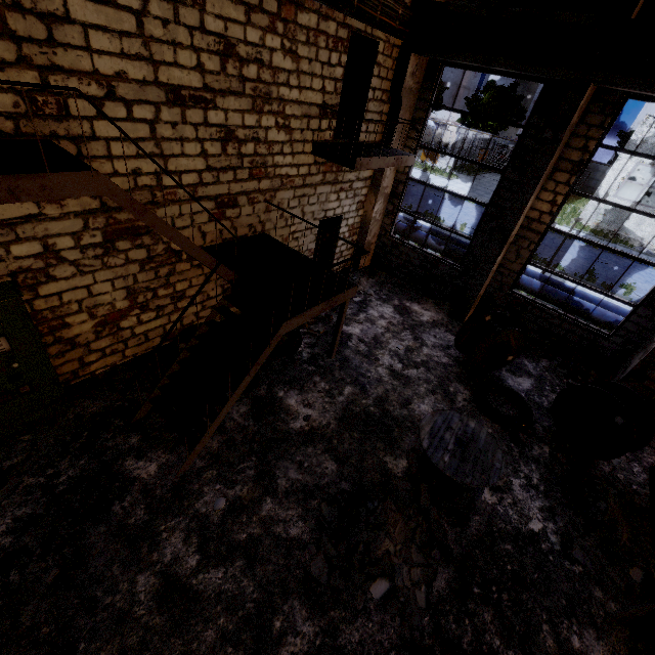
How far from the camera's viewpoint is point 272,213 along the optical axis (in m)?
8.24

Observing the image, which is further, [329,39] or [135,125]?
[329,39]

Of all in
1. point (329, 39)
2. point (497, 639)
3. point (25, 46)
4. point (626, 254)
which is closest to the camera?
point (25, 46)

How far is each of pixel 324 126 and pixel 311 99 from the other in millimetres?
790

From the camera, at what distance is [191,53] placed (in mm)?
5180

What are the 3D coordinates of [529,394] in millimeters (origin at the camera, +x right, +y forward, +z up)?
(5376, 8711, -1783)

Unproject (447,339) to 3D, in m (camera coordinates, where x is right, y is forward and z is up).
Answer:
(3.68, 10.02, -0.36)

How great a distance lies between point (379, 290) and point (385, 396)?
4997 millimetres

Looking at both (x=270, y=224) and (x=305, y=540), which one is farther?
(x=270, y=224)

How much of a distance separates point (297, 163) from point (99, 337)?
5845 millimetres

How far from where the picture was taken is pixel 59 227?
5008 millimetres

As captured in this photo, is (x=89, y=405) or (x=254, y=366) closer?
(x=254, y=366)

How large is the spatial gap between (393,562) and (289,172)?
816 cm

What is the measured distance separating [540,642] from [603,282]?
59.9 feet

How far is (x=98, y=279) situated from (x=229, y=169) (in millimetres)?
3284

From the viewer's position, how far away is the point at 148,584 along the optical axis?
14.1 ft

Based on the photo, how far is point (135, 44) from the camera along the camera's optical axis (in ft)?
15.1

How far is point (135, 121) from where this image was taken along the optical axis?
16.6 feet

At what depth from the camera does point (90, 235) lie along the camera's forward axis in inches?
212

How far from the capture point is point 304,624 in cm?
427

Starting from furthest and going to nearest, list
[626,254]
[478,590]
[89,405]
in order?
[626,254] > [89,405] > [478,590]

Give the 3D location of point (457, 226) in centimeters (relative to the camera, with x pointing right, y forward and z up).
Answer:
(834, 2094, 644)

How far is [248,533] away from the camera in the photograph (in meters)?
4.98
